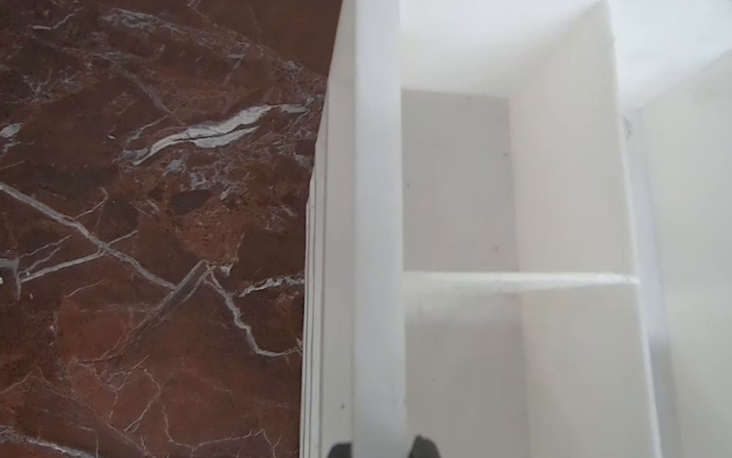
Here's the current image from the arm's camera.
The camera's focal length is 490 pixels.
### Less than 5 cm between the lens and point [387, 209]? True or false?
False.

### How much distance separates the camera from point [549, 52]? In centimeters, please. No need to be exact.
About 14 cm.

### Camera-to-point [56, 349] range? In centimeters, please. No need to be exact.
About 32 cm.

